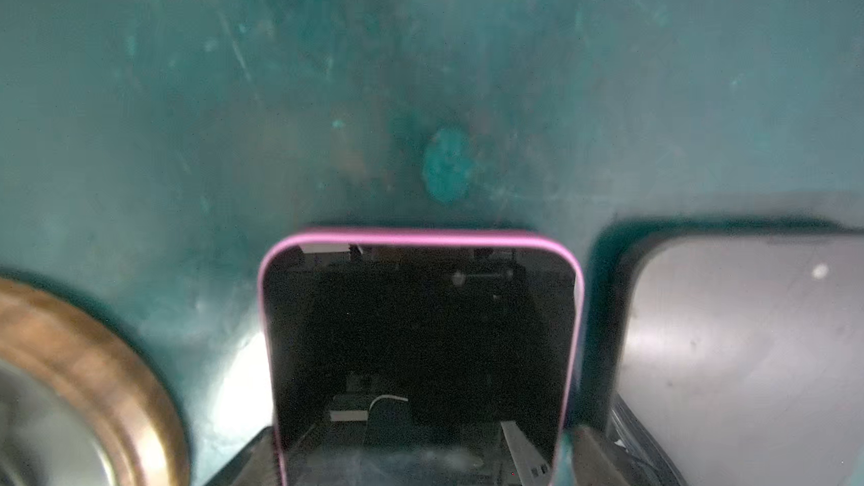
claw tip to the phone located at <423, 326> distance: 36 mm
